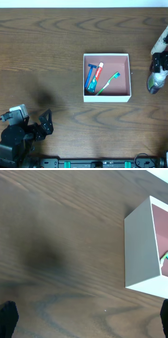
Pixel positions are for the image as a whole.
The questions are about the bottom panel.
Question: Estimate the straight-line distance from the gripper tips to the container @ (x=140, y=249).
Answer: I estimate 249 mm.

